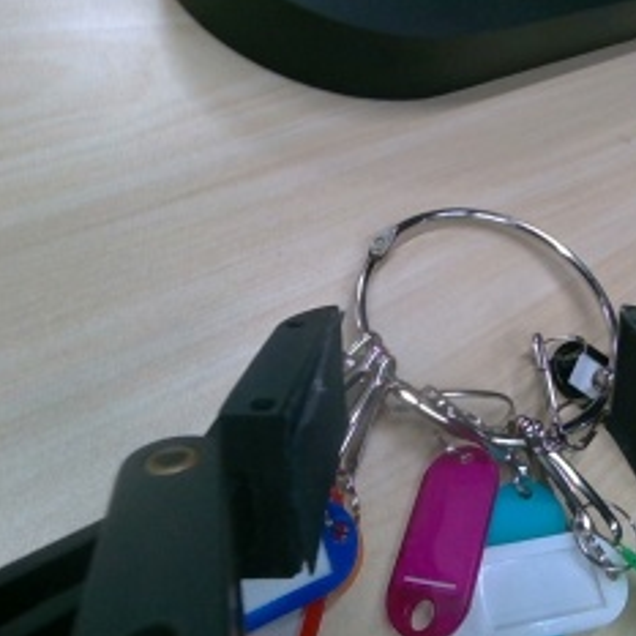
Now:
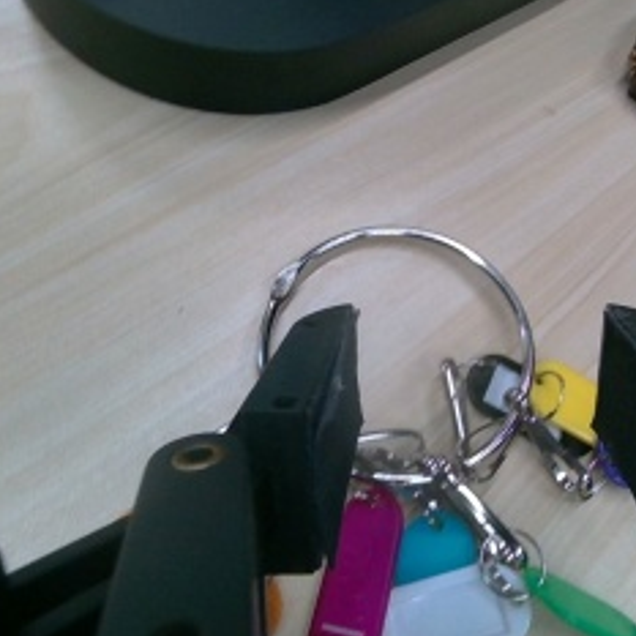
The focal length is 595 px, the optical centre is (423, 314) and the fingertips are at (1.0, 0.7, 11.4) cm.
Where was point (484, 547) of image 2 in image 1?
[577, 517]
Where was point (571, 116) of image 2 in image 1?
out of view
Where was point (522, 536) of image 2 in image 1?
[617, 510]
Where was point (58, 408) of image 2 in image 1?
[152, 325]
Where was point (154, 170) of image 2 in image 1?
[263, 129]
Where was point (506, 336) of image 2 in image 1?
[589, 328]
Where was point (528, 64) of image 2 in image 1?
[605, 96]
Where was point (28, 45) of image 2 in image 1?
[159, 8]
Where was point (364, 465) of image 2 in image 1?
[456, 424]
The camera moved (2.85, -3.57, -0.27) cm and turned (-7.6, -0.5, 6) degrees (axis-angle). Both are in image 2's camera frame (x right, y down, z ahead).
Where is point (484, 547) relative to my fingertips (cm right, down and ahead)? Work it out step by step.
Match in image 1: (577, 517)
Lens distortion: small
Without the rotation = (577, 517) rotated by (7.6, 0.5, -6) degrees = (593, 416)
Disparity in y = 416 − 547 = -131 px
Pixels from centre = 416 − 314 = 102 px
Depth = (focal length × move down − pixels from centre × move ahead) ÷ disparity = (595 × (-3.57) − 102 × (-0.27)) ÷ (-131) = (-2124.15 − (-27.54)) ÷ (-131) = -2096.61 ÷ (-131) = 16.0 cm
Right of the camera = (x − centre x) × depth ÷ focal length = (484 − 423) × 16.0 ÷ 595 = 1.6 cm
Down from the camera = (y − centre y) × depth ÷ focal length = (547 − 314) × 16.0 ÷ 595 = 6.3 cm
Offset = (right, down, depth) − fingertips = (1.6, 6.3, 16.0) − (1.0, 0.7, 11.4) = (0.6, 5.6, 4.6) cm
Between the fingers? no
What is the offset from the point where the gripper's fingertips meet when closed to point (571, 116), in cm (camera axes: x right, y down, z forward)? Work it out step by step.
Match in image 1: out of view, so can't triangulate
Depth by eye ≈ 26.1 cm
Right of the camera = (x − centre x) × depth ÷ focal length = (571 − 423) × 26.1 ÷ 595 = 6.5 cm
Down from the camera = (y − centre y) × depth ÷ focal length = (116 − 314) × 26.1 ÷ 595 = -8.7 cm
Offset = (right, down, depth) − fingertips = (6.5, -8.7, 26.1) − (1.0, 0.7, 11.4) = (5.5, -9.4, 14.7) cm
Between the fingers? no
